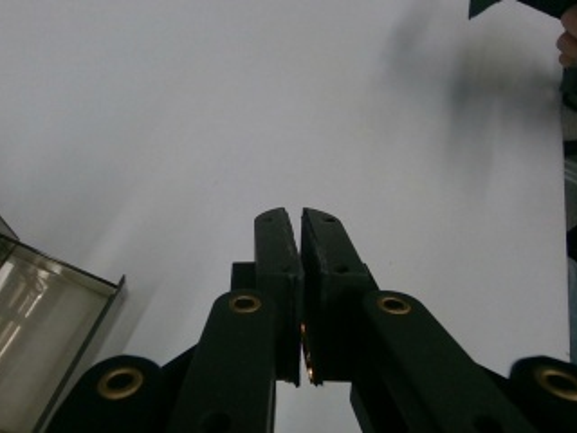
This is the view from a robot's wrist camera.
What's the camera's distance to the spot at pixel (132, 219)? 0.232 metres
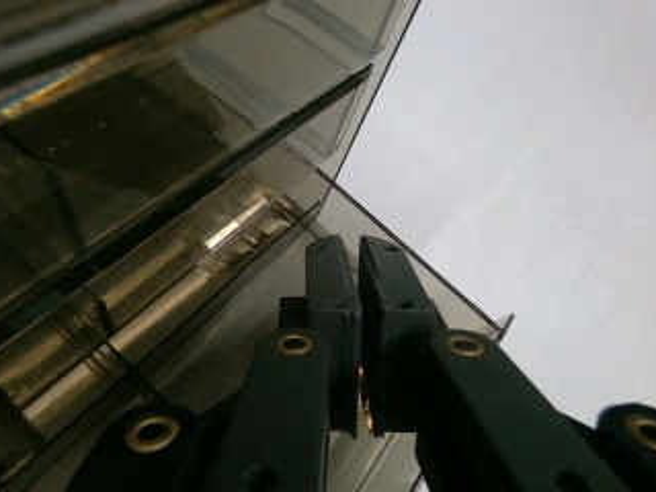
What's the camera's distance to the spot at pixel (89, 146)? 0.046 metres
